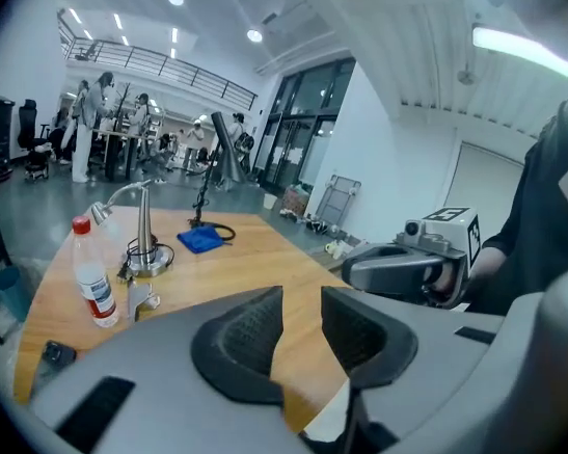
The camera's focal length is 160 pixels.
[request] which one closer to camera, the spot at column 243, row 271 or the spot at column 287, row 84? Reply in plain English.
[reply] It looks like the spot at column 243, row 271 is nearer.
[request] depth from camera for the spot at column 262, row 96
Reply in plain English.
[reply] It's 4.79 m away.
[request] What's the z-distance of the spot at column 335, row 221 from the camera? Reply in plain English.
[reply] It's 2.74 m away.
